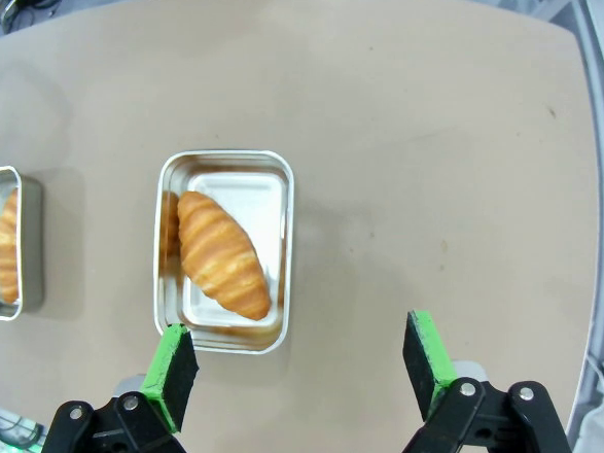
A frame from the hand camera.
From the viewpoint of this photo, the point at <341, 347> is 15 in away.
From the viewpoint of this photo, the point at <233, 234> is 14 in away.
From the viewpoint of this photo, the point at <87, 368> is 15 in away.
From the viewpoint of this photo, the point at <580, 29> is 20 in away.
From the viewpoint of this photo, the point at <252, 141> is 15 in away.
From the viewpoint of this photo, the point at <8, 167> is 14 in away.
